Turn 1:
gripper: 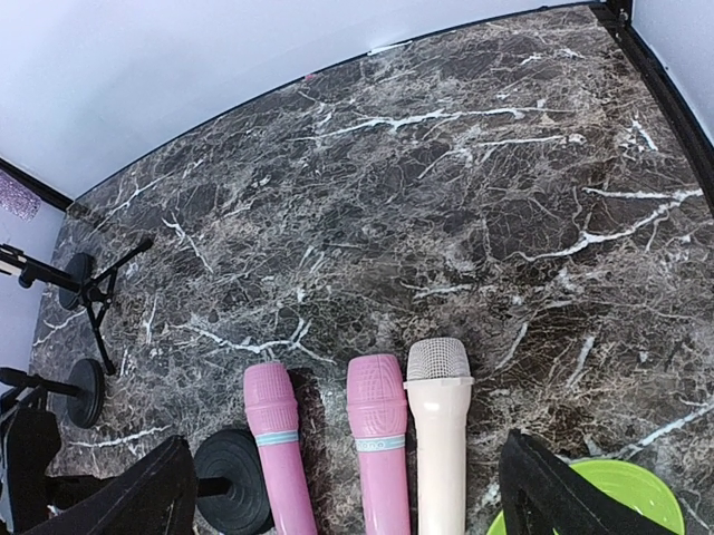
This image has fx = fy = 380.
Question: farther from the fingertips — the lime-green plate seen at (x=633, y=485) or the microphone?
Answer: lime-green plate

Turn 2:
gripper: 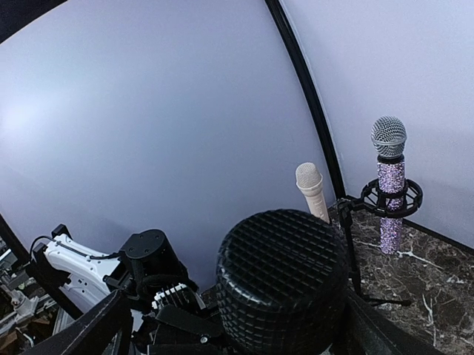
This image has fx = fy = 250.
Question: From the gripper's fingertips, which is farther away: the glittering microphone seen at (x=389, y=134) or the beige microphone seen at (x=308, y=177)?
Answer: beige microphone

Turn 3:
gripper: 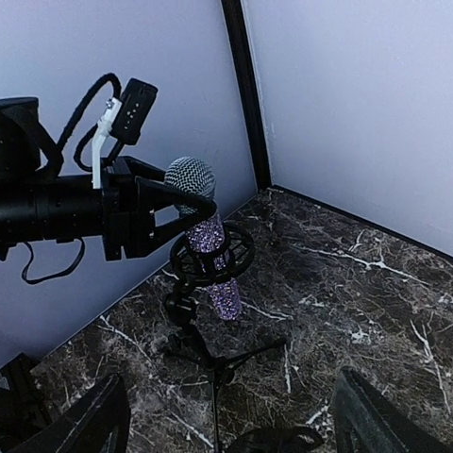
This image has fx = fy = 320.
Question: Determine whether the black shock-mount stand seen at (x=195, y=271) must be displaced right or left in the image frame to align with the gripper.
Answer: right

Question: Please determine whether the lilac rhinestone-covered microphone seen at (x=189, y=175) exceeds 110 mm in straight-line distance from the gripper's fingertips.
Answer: yes

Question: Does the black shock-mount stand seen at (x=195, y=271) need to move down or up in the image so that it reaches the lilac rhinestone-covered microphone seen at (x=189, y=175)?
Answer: up

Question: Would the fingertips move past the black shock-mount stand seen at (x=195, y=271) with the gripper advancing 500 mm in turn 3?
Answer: yes

